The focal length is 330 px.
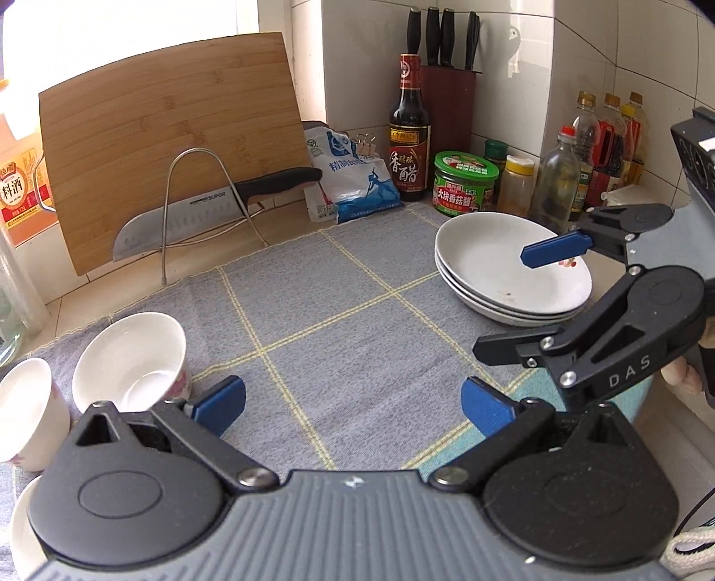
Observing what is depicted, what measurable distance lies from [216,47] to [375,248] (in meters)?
0.356

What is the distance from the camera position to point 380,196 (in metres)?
0.474

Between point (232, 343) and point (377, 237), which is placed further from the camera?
point (377, 237)

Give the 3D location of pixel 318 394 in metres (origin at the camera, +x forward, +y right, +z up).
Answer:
(0.256, -0.028, -0.075)

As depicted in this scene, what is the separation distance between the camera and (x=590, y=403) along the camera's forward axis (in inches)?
4.05

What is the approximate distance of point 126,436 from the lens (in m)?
0.067

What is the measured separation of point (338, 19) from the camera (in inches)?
15.20

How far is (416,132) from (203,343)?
0.411 metres

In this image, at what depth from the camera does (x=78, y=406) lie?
0.172m

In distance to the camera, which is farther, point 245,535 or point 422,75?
point 422,75

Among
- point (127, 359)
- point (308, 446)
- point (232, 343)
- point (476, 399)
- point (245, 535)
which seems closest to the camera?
point (245, 535)

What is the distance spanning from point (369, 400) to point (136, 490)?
21.4 cm

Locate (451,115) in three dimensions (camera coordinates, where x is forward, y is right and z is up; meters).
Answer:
(0.482, 0.163, 0.309)

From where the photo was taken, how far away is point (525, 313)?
265 mm

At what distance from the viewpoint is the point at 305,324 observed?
317 mm

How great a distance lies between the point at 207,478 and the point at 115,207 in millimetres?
389

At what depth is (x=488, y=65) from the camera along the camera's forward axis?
0.438m

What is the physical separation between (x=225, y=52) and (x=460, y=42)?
0.401 m

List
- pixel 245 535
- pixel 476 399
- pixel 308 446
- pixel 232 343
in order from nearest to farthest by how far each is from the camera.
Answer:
pixel 245 535 < pixel 476 399 < pixel 308 446 < pixel 232 343

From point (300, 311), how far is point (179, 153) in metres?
0.252

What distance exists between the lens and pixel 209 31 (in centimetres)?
41.7

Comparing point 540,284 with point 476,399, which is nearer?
point 476,399

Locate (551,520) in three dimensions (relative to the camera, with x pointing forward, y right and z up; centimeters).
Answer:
(4.1, 3.5, -3.9)
